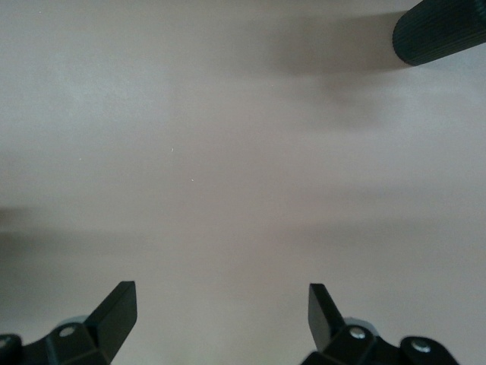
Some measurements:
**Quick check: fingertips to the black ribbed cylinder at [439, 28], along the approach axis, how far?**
Approx. 25.0 centimeters.

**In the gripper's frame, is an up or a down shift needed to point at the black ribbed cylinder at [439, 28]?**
Up.

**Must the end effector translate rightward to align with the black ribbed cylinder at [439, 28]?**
Yes.

